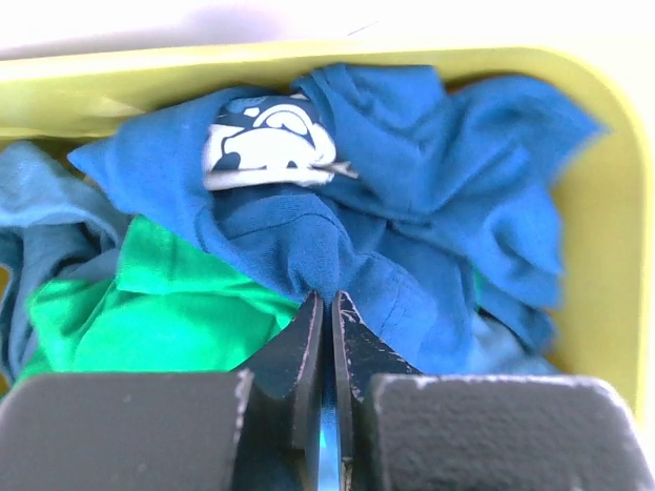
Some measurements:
[request] Which sits in front relative to the camera, the tub @ (608, 267) or the blue shirt @ (299, 246)?
[reply] the blue shirt
[request] Checking: how far is the tub @ (608, 267) from the blue shirt @ (299, 246)? I need it in millimeters. No need to be exact.
[reply] 172 millimeters
[request] At what distance from the camera does the spot at pixel (218, 21) appear? I need it in millimeters. No need to be exact.
[reply] 288 millimeters
